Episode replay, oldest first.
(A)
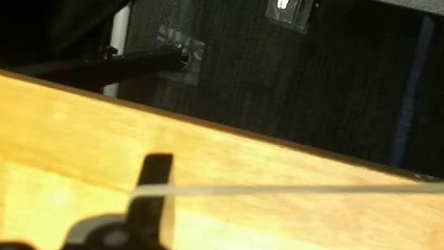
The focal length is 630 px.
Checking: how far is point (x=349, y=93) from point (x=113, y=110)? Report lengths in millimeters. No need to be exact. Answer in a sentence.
The Euclidean distance from point (x=349, y=93) to point (x=113, y=110) measures 836 mm.
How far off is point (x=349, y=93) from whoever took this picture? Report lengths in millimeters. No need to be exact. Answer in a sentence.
The depth at point (x=349, y=93) is 1224 mm.
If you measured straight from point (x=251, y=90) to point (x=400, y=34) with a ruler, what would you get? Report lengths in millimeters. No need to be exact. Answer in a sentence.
A straight line from point (x=251, y=90) to point (x=400, y=34) would be 311 mm long.
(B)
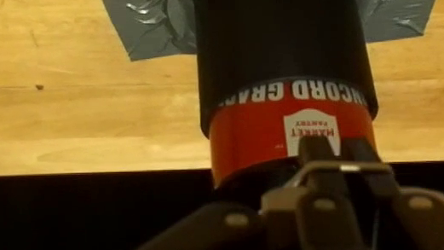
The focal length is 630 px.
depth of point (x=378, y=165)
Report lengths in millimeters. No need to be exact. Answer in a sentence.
The depth at point (x=378, y=165) is 149 mm.
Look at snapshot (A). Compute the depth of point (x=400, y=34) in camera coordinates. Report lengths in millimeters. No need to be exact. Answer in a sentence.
From the lens, point (x=400, y=34) is about 1173 mm away.
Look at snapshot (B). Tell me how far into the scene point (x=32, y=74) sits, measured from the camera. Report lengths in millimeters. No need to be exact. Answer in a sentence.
Measured from the camera, point (x=32, y=74) is 366 mm away.
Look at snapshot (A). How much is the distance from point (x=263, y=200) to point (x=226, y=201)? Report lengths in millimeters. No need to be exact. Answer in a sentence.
Between point (x=263, y=200) and point (x=226, y=201), the distance is 28 mm.
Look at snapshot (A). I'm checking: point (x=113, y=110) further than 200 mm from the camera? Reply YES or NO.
YES
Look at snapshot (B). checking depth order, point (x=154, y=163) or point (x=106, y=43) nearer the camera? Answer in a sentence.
When point (x=154, y=163) and point (x=106, y=43) are compared by distance to the camera, the closer is point (x=106, y=43).
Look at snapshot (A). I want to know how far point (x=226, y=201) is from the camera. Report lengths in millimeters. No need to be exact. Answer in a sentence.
The estimated depth of point (x=226, y=201) from the camera is 453 mm.
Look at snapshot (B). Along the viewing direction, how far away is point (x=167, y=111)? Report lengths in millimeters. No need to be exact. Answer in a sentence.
The distance from the camera to point (x=167, y=111) is 418 mm.
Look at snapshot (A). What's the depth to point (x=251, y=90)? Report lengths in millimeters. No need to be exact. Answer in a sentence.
The estimated depth of point (x=251, y=90) from the camera is 1275 mm.
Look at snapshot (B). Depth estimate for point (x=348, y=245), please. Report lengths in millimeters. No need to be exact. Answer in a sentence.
The depth of point (x=348, y=245) is 107 mm.
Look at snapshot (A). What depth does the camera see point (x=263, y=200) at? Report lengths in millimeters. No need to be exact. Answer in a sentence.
Measured from the camera, point (x=263, y=200) is 445 mm away.
